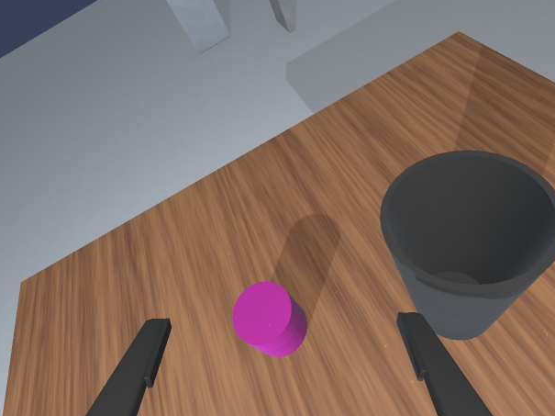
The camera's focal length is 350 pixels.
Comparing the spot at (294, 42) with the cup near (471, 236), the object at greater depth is the spot at (294, 42).
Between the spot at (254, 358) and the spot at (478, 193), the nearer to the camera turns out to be the spot at (478, 193).
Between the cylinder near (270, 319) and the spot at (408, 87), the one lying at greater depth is the spot at (408, 87).
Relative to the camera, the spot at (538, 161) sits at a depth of twenty-five centimetres.
